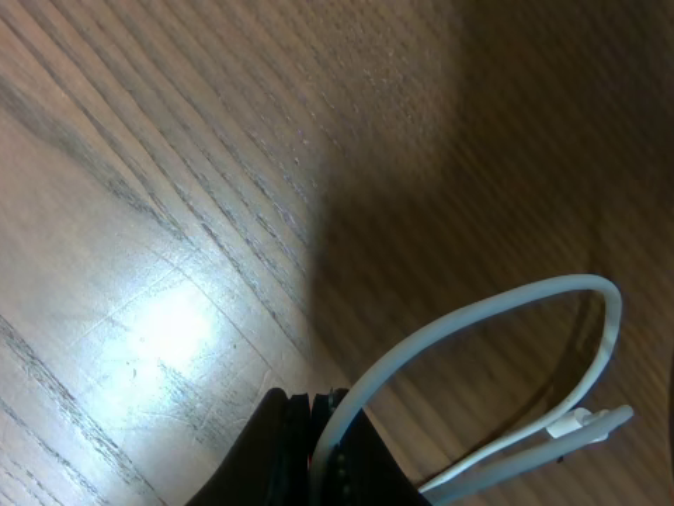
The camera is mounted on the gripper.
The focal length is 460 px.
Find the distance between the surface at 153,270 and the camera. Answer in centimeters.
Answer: Around 14.1 cm.
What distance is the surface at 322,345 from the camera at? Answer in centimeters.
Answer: Around 14.7 cm.
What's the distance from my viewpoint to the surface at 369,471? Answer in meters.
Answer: Around 0.061 m.
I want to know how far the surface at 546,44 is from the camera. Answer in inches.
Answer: Around 5.3 in.
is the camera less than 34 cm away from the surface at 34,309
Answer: Yes.
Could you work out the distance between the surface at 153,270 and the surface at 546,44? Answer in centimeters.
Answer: Around 13.6 cm.
